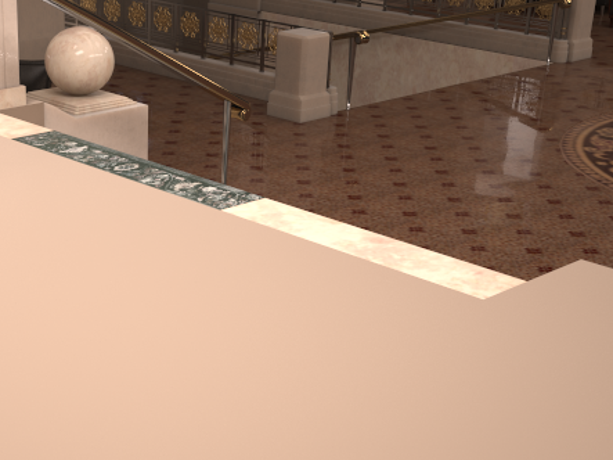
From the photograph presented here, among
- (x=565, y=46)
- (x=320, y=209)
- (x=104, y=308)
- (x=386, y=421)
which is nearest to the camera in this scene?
(x=386, y=421)

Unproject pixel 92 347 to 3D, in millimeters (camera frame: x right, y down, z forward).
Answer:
(-802, 435, 4514)

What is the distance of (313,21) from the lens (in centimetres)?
1787

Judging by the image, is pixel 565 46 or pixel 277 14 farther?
pixel 277 14

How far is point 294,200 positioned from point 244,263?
4.26m

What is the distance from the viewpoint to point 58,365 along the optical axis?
4343 millimetres

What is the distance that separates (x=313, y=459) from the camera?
12.5ft

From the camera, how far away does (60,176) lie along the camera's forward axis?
6.60m

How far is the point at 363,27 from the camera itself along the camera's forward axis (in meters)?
17.3

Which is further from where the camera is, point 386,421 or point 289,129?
point 289,129

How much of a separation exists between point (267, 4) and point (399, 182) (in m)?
8.72

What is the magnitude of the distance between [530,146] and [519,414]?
25.1 feet

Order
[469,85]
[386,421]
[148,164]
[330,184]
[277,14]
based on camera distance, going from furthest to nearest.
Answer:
[277,14], [469,85], [330,184], [148,164], [386,421]

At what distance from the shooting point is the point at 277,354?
15.0ft

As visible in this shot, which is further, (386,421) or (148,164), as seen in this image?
(148,164)

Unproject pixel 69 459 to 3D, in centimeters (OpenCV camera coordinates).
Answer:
(-73, 71, 370)

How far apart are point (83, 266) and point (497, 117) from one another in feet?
26.2

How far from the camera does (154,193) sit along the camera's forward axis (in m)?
6.40

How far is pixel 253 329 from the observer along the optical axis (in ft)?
15.7

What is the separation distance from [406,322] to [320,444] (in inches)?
44.2

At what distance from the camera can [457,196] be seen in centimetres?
1002

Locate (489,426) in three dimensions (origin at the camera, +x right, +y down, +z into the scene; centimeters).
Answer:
(61, 65, 412)

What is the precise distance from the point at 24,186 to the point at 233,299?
1.88m
